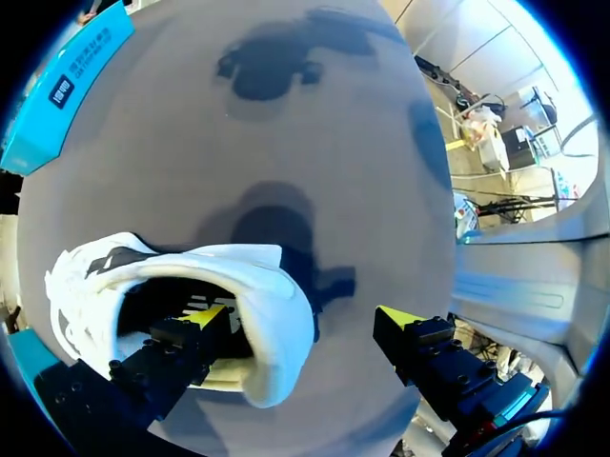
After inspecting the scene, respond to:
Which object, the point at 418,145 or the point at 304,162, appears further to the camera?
the point at 418,145

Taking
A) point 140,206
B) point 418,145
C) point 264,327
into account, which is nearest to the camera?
point 264,327

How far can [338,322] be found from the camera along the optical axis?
0.18 m

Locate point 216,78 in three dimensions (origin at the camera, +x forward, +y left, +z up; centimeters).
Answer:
(17.4, 10.5, 18.7)

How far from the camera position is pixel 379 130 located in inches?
7.97

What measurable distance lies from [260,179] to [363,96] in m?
0.17

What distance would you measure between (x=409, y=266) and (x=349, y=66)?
0.28 meters

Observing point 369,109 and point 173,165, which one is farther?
point 369,109

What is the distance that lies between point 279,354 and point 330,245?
0.13 m

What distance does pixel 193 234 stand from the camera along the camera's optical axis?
6.44 inches

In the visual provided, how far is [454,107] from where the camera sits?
4.178 ft

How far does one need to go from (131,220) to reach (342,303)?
23.2 centimetres

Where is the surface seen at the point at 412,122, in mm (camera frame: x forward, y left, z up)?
(214, -147, 150)

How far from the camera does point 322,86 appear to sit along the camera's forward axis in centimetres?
19.5

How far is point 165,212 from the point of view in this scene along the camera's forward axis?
159 mm

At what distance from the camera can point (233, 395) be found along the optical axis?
157mm

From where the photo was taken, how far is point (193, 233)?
6.45 inches

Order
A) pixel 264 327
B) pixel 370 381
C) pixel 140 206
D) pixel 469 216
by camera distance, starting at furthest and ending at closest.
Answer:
pixel 469 216, pixel 370 381, pixel 140 206, pixel 264 327

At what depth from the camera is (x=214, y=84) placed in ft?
0.57

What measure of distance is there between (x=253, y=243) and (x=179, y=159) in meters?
0.12

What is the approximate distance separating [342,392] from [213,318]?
0.20 meters

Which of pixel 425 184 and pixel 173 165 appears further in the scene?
pixel 425 184

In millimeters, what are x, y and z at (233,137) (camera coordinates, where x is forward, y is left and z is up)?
(174, 70, 94)
